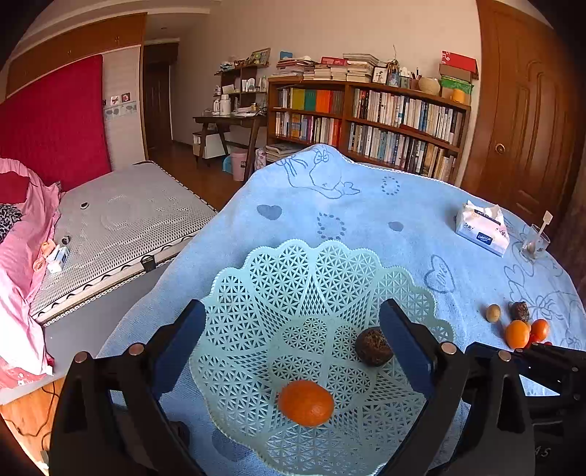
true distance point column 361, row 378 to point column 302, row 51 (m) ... 2.21
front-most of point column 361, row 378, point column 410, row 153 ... point column 361, row 378
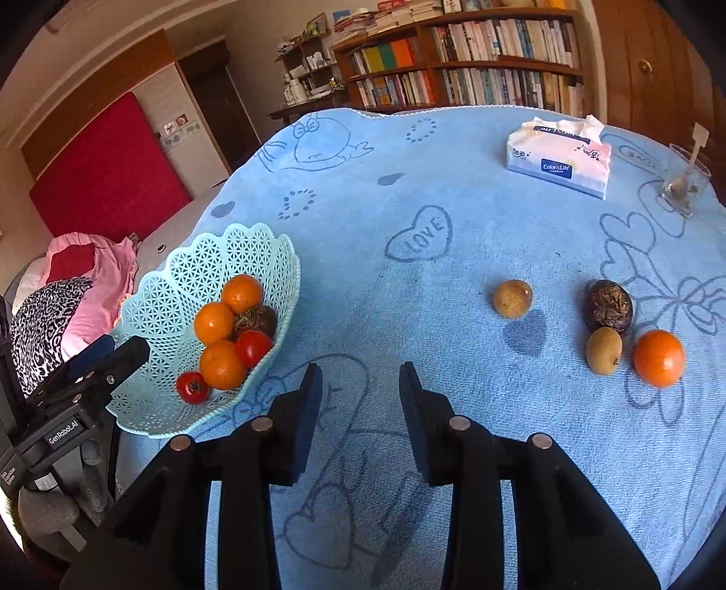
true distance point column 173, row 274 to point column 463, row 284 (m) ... 0.29
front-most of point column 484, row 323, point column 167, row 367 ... point column 484, row 323
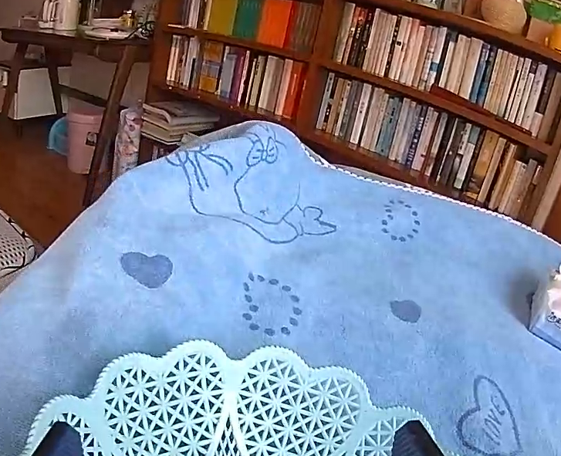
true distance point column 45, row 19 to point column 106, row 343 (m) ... 2.58
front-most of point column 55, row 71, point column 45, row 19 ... point column 45, row 19
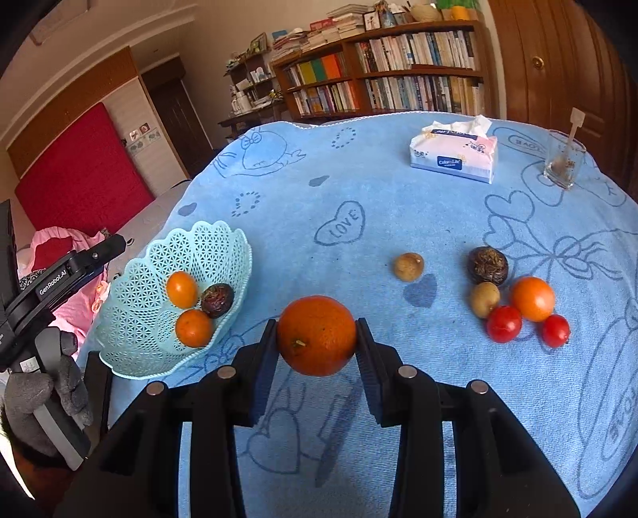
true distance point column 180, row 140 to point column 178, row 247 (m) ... 5.51
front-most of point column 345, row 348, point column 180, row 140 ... point column 345, row 348
